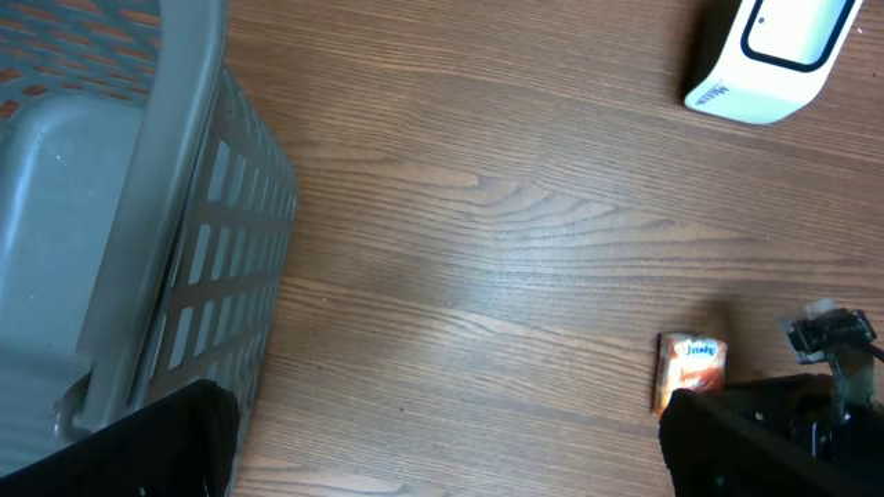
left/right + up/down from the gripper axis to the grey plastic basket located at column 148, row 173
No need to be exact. left by 8 cm; up by 4 cm
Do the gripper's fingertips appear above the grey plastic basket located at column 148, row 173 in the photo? no
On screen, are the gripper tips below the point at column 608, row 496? no
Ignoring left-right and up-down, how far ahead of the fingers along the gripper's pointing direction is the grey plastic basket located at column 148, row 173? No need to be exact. 4 cm
